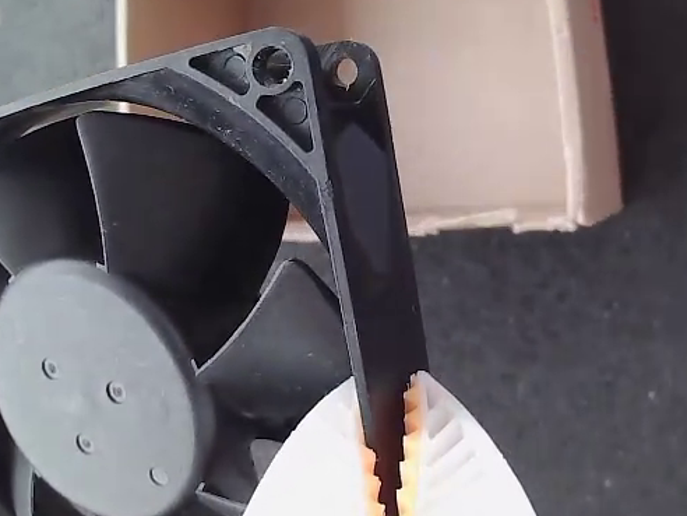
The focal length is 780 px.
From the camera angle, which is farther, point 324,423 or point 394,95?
point 394,95

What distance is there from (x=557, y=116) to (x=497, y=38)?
4.2 cm

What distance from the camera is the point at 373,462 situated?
0.123 meters

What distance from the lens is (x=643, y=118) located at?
0.924 feet

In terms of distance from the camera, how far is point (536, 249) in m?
0.307

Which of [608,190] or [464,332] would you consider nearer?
[608,190]

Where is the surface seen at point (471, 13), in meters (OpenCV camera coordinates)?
(0.053, -0.104, 0.308)

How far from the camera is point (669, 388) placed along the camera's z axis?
0.285 m

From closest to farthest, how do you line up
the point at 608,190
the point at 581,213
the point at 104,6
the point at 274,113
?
the point at 274,113, the point at 581,213, the point at 608,190, the point at 104,6

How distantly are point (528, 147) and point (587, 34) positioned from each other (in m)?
0.074

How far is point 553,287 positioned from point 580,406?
5.1cm

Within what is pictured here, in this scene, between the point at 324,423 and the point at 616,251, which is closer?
the point at 324,423

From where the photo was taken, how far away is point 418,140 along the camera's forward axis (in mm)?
324

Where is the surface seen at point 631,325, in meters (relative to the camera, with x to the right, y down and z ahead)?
(0.115, 0.027, 0.291)

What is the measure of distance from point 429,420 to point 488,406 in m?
0.202

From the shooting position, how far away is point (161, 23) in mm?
297

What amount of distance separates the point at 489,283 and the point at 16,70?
0.336 m

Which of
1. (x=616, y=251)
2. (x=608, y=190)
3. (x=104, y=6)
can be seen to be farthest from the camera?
(x=104, y=6)

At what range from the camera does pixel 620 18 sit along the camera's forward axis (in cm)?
28.1

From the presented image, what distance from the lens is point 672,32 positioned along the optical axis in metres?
0.271

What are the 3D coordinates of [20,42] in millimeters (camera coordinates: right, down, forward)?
(-216, -143, 446)

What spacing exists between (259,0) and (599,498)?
277 millimetres

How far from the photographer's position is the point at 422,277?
33.2 cm
